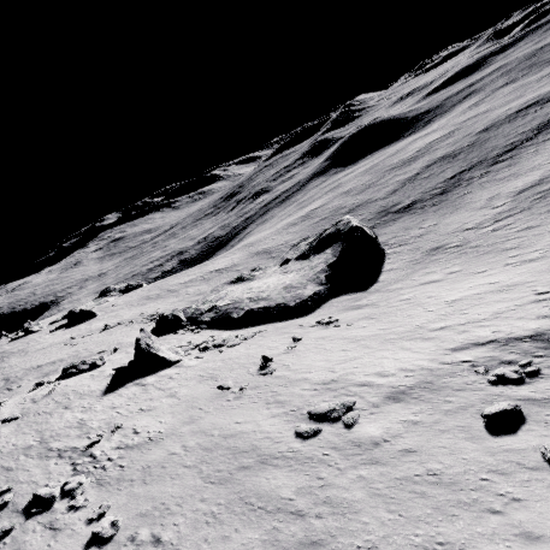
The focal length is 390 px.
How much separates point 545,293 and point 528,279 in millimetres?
2598

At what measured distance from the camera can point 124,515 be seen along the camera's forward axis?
1346cm

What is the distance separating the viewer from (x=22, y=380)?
3687 cm

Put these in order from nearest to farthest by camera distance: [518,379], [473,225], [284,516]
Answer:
[284,516] → [518,379] → [473,225]

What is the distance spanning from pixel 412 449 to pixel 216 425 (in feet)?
28.6

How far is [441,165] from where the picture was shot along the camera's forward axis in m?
70.3

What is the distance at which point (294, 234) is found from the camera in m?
79.8

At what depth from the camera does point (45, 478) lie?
16.4 m

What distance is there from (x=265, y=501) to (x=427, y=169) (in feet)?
237

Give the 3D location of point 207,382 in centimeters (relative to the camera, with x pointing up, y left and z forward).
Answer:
(-640, 406, 2282)

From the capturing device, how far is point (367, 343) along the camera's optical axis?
76.1 ft

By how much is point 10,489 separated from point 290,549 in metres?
13.1

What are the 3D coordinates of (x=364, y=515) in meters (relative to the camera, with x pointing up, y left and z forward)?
(-6.86, -2.51, 11.14)

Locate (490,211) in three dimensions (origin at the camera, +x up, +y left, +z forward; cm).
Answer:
(693, -2340, 4314)

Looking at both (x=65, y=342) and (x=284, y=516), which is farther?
(x=65, y=342)

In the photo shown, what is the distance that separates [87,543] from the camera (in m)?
12.6

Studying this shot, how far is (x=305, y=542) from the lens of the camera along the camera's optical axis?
1077cm

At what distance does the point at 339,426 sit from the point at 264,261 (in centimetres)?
5317

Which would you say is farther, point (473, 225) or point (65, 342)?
point (65, 342)

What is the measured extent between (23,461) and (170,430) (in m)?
7.18

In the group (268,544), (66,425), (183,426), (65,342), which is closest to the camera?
(268,544)

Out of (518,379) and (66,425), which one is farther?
(66,425)

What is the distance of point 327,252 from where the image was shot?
46.5 metres
